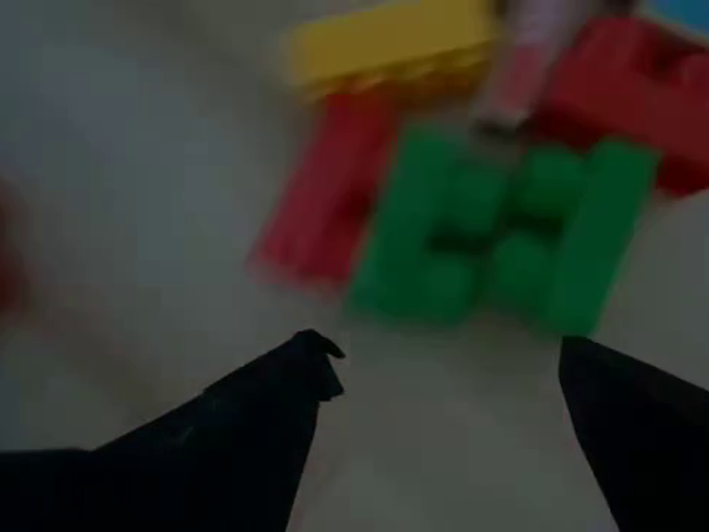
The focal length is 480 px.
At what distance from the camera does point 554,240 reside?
0.524ft

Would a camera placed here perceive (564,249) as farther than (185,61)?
No

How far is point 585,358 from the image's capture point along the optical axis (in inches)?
3.48

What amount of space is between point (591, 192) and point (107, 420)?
21.1 centimetres

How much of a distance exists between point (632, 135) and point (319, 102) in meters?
0.108

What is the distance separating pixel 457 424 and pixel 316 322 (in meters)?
0.068

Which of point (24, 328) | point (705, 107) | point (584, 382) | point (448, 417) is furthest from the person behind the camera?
point (24, 328)

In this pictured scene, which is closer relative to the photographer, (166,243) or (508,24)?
(508,24)

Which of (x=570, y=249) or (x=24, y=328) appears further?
(x=24, y=328)

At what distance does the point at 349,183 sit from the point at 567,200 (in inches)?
2.87

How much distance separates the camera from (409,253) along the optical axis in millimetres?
162

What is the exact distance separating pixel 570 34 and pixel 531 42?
1.6 centimetres

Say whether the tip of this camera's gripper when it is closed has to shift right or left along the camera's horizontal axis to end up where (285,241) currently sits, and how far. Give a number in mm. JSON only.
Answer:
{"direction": "left", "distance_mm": 44}

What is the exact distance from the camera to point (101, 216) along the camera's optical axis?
21.1cm

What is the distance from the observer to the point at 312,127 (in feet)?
0.635

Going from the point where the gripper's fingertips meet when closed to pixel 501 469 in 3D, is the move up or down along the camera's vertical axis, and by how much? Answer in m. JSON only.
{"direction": "down", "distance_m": 0.060}

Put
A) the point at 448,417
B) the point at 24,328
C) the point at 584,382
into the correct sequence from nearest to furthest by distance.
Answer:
the point at 584,382 → the point at 448,417 → the point at 24,328

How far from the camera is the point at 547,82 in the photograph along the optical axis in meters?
0.159

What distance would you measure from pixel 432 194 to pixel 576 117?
5.6cm

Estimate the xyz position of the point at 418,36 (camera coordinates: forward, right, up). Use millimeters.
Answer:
(159, 22, 77)

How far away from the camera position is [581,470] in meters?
0.176

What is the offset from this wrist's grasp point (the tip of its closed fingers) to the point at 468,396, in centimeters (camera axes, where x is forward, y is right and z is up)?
(7.6, 2.4, -3.2)

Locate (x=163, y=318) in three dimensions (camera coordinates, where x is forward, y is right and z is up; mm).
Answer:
(207, -79, -22)

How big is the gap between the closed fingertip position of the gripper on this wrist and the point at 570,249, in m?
0.069

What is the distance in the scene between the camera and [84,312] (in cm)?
21.3

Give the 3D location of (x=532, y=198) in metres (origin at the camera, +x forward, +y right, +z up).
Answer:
(0.159, 0.061, 0.023)

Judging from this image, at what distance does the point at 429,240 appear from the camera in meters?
0.165
